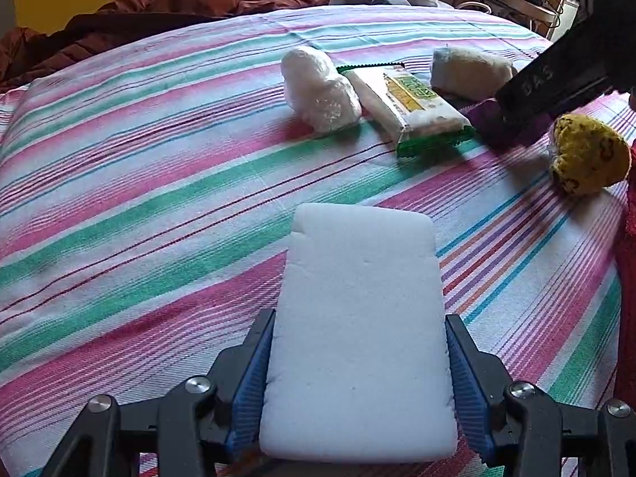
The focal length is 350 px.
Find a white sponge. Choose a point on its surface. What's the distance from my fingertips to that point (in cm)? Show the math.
Where the fingertips would meet: at (356, 318), depth ~ 13.1 cm
White sponge: at (360, 331), depth ~ 10.4 cm
Ahead = object depth - fingertip depth = 10.4 - 13.1 = -2.7 cm
Right of the fingertips ~ 0.1 cm
Down from the fingertips ~ -0.3 cm
Total distance = sqrt(ahead**2 + right**2 + down**2) = sqrt((-2.7)**2 + 0.1**2 + (-0.3)**2) = 2.7 cm
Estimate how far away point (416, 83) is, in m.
0.234
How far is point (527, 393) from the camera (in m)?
0.071
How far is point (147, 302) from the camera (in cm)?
11.6
